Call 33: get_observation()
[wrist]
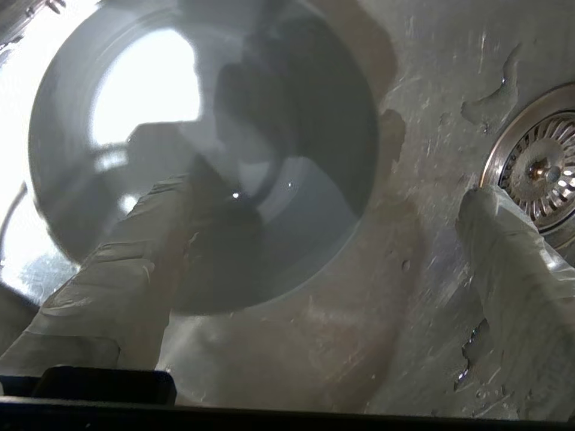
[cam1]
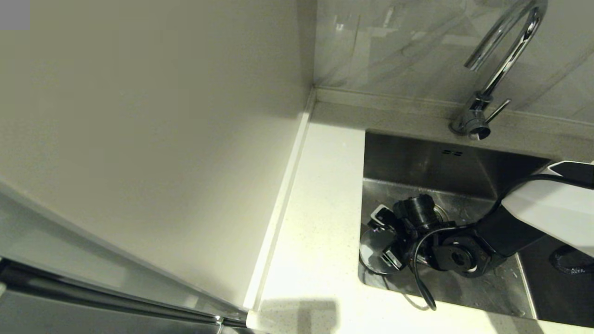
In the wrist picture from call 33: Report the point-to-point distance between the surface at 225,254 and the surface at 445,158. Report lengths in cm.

approx. 13 cm

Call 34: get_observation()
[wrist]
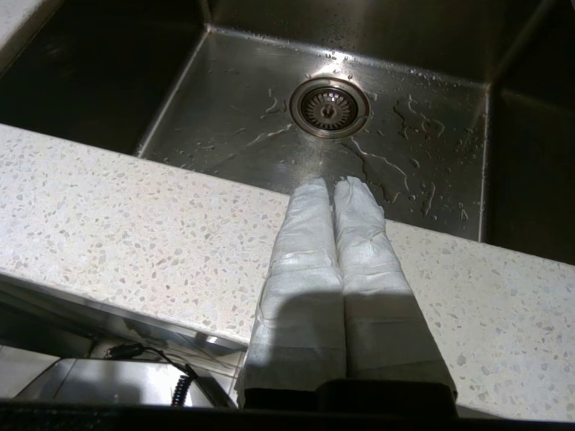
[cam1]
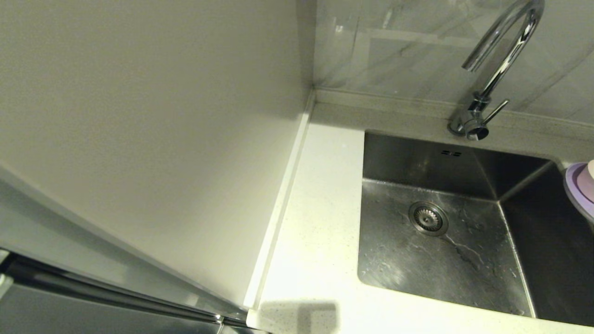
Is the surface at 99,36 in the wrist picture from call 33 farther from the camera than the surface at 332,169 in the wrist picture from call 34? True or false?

false

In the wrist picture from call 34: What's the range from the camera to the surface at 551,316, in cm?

approx. 22 cm

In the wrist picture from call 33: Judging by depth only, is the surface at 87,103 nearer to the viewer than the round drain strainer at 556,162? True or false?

true

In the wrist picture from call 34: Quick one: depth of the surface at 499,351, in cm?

approx. 21 cm

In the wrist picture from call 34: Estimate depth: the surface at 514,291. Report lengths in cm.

approx. 23 cm

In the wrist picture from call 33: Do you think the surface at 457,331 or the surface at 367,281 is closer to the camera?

the surface at 367,281

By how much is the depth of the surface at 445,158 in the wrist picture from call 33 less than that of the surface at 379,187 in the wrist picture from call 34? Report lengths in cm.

31 cm

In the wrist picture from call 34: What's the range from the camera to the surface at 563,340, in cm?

approx. 21 cm

